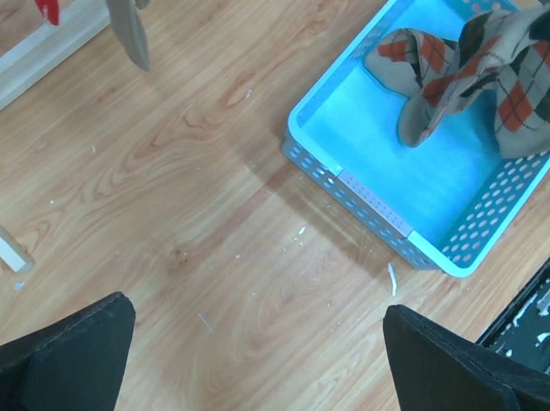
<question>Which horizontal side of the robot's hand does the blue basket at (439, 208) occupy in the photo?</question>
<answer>right</answer>
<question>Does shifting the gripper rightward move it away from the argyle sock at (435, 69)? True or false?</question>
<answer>false</answer>
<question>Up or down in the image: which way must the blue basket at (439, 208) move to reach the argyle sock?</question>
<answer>up</answer>
